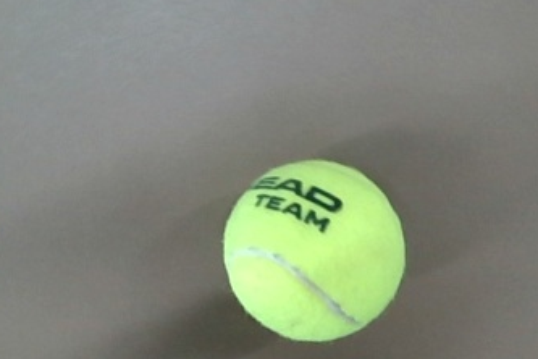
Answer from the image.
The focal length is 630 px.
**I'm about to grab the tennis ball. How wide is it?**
~2.5 inches

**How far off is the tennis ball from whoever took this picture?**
~8.1 inches

